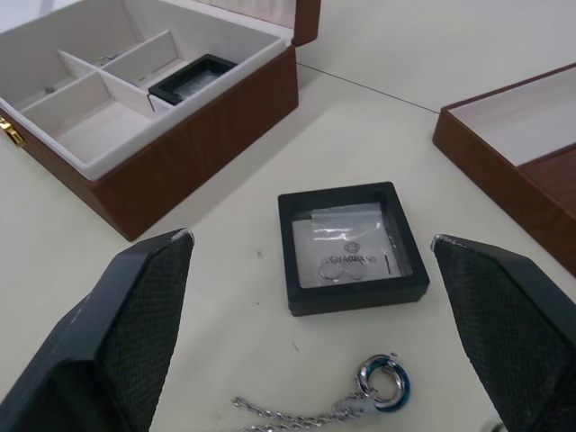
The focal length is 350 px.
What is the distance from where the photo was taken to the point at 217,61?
30.2 centimetres

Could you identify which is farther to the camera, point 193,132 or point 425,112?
point 425,112

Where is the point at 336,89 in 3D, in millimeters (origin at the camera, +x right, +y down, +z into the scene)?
(43, -111, 303)

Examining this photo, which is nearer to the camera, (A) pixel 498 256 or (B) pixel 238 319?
(A) pixel 498 256

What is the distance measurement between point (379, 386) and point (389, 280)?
48 millimetres

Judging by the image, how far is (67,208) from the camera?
0.238 m

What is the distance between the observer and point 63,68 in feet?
1.074

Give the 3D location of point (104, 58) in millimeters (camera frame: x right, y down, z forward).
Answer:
(-182, -160, 347)

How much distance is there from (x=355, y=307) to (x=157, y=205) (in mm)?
134

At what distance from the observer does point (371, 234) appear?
205 millimetres

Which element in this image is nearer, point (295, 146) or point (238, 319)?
point (238, 319)

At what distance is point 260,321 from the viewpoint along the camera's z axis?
0.179 metres

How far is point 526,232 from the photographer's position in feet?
0.657

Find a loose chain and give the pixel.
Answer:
(363, 393)

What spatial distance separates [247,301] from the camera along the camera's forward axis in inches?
7.33

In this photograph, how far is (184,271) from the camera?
0.094m

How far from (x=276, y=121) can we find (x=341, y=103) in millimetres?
59

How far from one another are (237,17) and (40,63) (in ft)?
0.615
